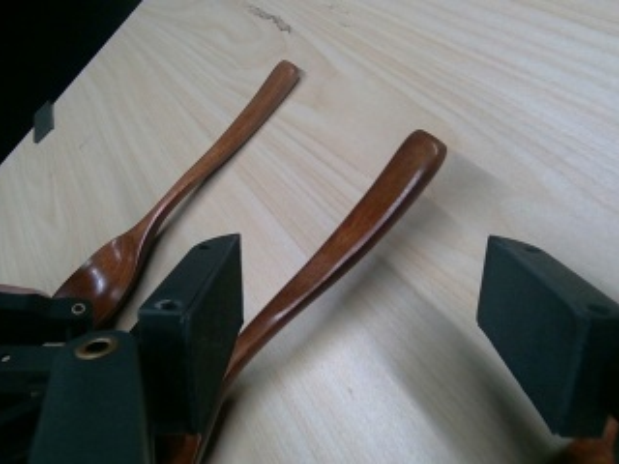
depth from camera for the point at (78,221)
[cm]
27.1 cm
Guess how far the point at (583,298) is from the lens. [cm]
6.8 cm
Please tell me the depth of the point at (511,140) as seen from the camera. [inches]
5.6 in
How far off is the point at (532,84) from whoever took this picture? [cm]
14.5 cm
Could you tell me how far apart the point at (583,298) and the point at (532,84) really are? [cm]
10.6 cm
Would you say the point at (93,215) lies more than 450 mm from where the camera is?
no
